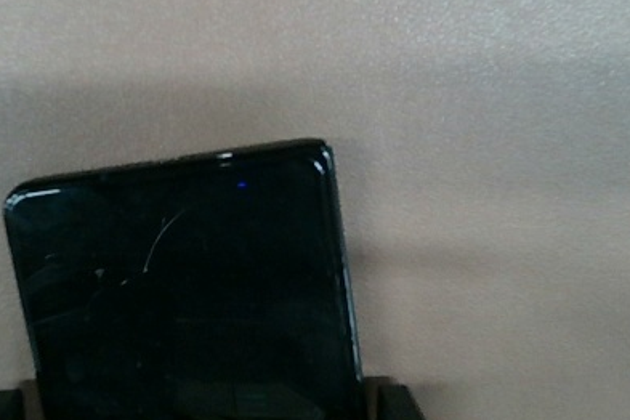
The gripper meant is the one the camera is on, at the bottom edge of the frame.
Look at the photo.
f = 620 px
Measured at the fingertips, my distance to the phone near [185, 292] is 5 centimeters.
